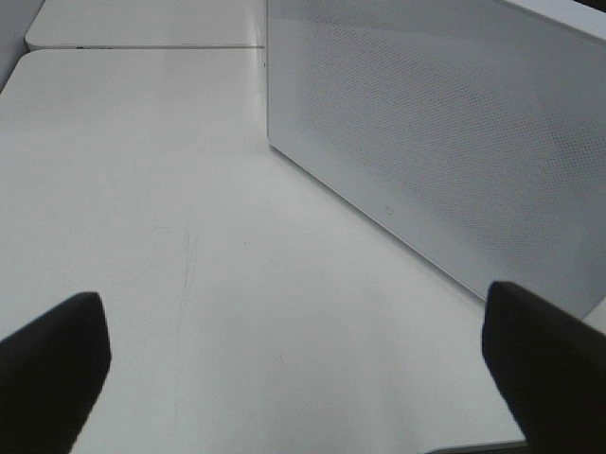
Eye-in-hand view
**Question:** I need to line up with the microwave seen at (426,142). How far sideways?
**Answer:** right by 0.102 metres

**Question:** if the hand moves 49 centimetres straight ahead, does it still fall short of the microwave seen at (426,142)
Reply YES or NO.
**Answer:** NO

